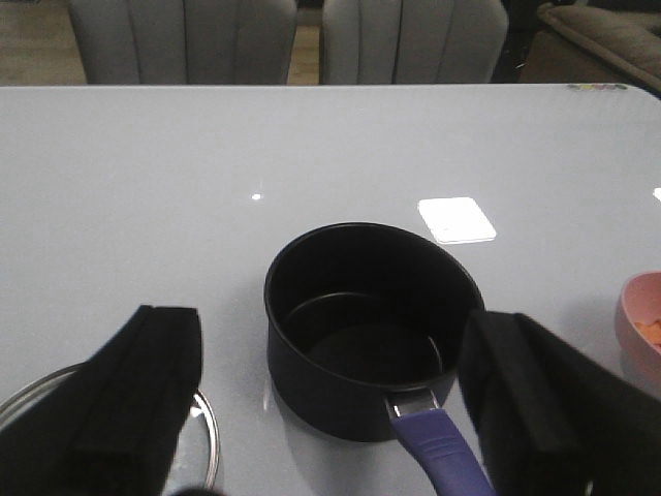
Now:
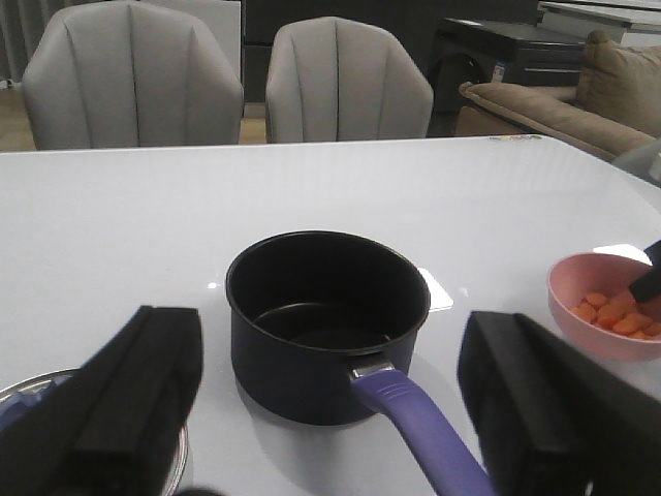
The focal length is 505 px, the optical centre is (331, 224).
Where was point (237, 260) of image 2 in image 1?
[277, 259]
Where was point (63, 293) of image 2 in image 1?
[104, 262]
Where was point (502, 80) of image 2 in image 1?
[587, 3]
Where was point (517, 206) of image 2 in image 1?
[590, 178]
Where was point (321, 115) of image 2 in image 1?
[380, 41]
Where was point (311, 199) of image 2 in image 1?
[361, 159]
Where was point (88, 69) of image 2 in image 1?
out of view
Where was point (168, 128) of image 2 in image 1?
[217, 50]
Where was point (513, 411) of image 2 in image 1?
on the gripper
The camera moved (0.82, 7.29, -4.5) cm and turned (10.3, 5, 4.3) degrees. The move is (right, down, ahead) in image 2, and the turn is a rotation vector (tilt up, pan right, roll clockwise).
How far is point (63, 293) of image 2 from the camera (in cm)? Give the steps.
In image 1: (104, 262)
Lens distortion: small
With the camera's turn undone = (104, 262) rotated by (-10.3, -5, -4.3) degrees = (47, 380)
Parallax in y = 380 - 293 = 87 px
Pixels from centre = 380 - 224 = 156 px
Depth = (focal length * move down - pixels from centre * move ahead) / parallax = (505 * 7.29 - 156 * (-4.5)) / 87 = (3681.45 - (-702)) / 87 = 4383.45 / 87 = 50.4 cm
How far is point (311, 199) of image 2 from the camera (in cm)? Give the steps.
In image 1: (361, 159)
Lens distortion: small
With the camera's turn undone = (361, 159) rotated by (-10.3, -5, -4.3) degrees = (315, 250)
Parallax in y = 250 - 199 = 51 px
Pixels from centre = 250 - 224 = 26 px
Depth = (focal length * move down - pixels from centre * move ahead) / parallax = (505 * 7.29 - 26 * (-4.5)) / 51 = (3681.45 - (-117)) / 51 = 3798.45 / 51 = 74.5 cm
